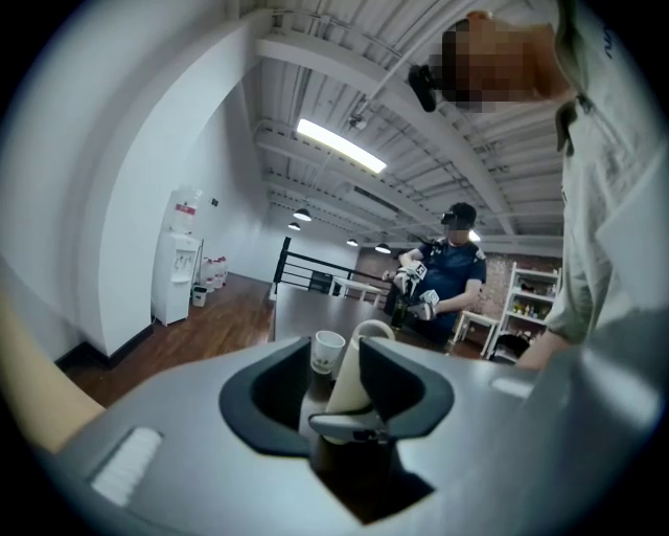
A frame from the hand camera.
Query: Where along the depth axis is the bottle @ (350, 376), counting from the camera?
Result: 18 centimeters
Query: Guess how far the spot at pixel (278, 329) is from the lens.
Result: 49 centimeters
Query: I need to know which of the spot at pixel (467, 241) and the spot at pixel (476, 196) is farther from the camera.
Result: the spot at pixel (476, 196)
Query: Can you tell how far the spot at pixel (237, 237) is from the camera?
Result: 341 centimeters
Query: From the camera, how far is the spot at pixel (407, 153)?
Result: 203 centimeters
Query: Depth check: is the spot at pixel (416, 172) in front of the spot at pixel (376, 205) from the camera's point of view? Answer yes or no.
Result: yes
Query: how far between the bottle @ (350, 376) and the spot at pixel (476, 196)
Result: 364 centimeters
